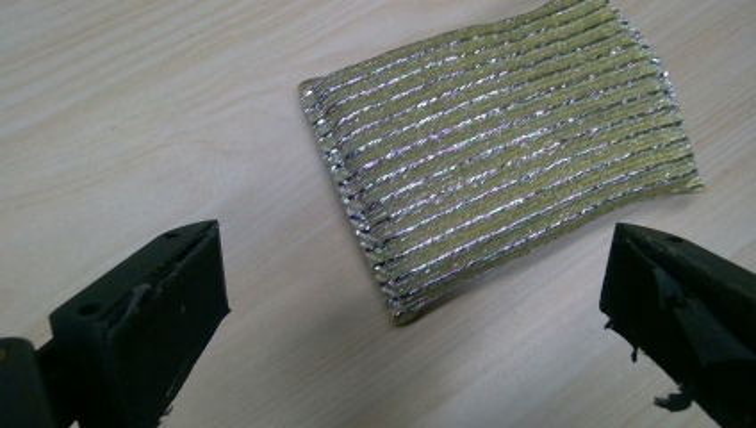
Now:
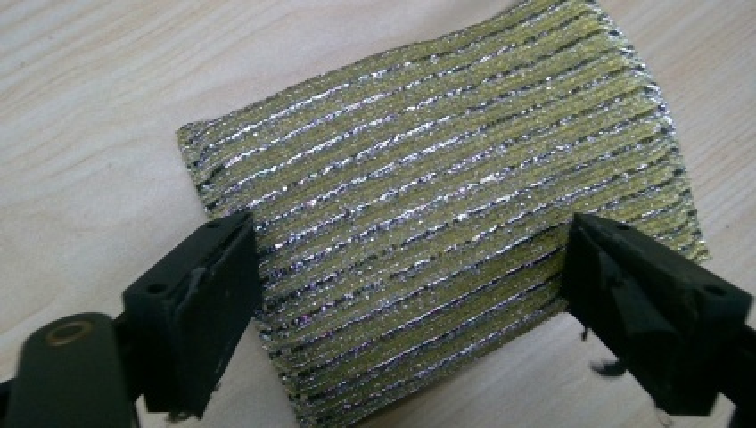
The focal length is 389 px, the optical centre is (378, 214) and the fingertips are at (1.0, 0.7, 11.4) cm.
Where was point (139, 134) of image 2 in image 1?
[274, 85]
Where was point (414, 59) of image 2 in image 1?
[480, 34]
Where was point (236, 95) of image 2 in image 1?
[346, 59]
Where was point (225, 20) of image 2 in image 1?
[338, 8]
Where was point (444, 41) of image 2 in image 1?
[501, 24]
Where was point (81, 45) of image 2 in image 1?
[233, 22]
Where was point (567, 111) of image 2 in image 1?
[593, 70]
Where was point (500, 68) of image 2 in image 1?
[542, 41]
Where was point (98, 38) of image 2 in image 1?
[246, 18]
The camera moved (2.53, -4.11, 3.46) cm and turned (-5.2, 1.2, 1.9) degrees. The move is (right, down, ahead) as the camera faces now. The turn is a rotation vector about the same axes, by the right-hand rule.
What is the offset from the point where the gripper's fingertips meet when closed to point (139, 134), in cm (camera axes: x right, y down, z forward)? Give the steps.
Match in image 1: (274, 85)
Lens distortion: small
With the camera's turn undone = (274, 85) rotated by (5.2, -1.2, -1.9) degrees = (256, 47)
Shift in x = 256 − 139 = 117 px
Pixels from centre = 256 − 378 = -122 px
Depth = (focal length × move right − pixels from centre × move ahead) / shift = (389 × 2.53 − (-122) × 3.46) / 117 = (984.17 − (-422.12)) / 117 = 1406.29 / 117 = 12.0 cm
Right of the camera = (x − centre x) × depth / focal length = (139 − 378) × 12.0 / 389 = -7.4 cm
Down from the camera = (y − centre y) × depth / focal length = (134 − 214) × 12.0 / 389 = -2.5 cm
Offset = (right, down, depth) − fingertips = (-7.4, -2.5, 12.0) − (1.0, 0.7, 11.4) = (-8.4, -3.2, 0.6) cm
Would closing now pinch that exact spot? no
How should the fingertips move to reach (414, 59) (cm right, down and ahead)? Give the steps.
Match in image 1: (480, 34)
Lens distortion: small
With the camera's turn undone = (480, 34) rotated by (5.2, -1.2, -1.9) degrees = (469, -13)
Shift in y = -13 − 59 = -72 px
Pixels from centre = -13 − 214 = -227 px
Depth = (focal length × move down − pixels from centre × move ahead) / shift = (389 × (-4.11) − (-227) × 3.46) / (-72) = (-1598.79 − (-785.42)) / (-72) = -813.37 / (-72) = 11.3 cm
Right of the camera = (x − centre x) × depth / focal length = (414 − 378) × 11.3 / 389 = 1.0 cm
Down from the camera = (y − centre y) × depth / focal length = (59 − 214) × 11.3 / 389 = -4.5 cm
Offset = (right, down, depth) − fingertips = (1.0, -4.5, 11.3) − (1.0, 0.7, 11.4) = (0.0, -5.2, -0.1) cm
Would closing now pinch that exact spot? no
